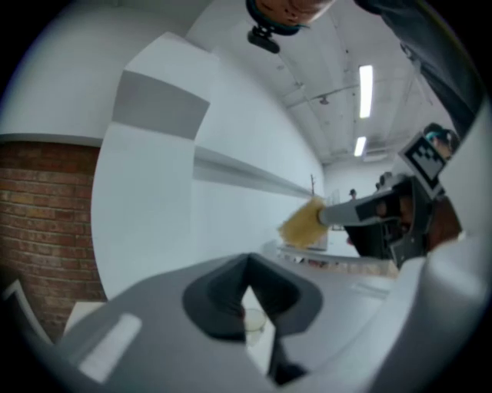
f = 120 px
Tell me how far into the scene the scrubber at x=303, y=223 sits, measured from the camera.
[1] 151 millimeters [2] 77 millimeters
1
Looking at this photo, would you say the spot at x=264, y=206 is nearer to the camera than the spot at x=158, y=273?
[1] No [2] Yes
1
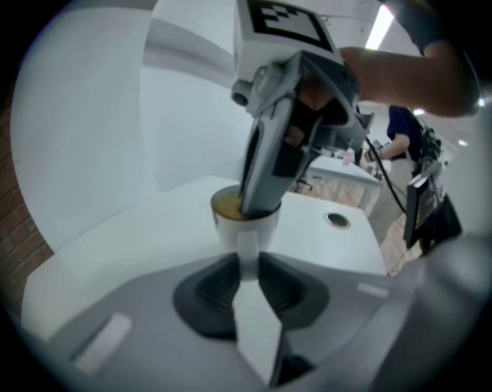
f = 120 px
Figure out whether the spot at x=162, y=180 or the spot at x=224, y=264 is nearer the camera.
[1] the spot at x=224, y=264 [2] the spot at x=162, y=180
1
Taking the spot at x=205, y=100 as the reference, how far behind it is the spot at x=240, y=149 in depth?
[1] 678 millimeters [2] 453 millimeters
2
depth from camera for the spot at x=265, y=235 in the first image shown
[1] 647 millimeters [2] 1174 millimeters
2
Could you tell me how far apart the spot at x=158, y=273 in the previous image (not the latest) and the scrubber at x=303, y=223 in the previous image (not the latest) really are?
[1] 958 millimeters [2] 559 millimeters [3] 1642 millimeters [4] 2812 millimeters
2
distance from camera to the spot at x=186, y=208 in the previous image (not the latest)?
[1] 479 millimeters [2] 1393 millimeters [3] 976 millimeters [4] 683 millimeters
1
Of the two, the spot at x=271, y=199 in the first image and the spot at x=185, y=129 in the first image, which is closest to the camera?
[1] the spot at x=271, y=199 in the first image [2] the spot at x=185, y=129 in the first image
2
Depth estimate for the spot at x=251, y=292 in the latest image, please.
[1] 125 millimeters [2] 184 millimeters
1
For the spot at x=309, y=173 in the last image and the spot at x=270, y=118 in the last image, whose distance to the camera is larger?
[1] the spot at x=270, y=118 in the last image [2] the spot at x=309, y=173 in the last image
2
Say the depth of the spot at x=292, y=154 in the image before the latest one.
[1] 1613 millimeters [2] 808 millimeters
1
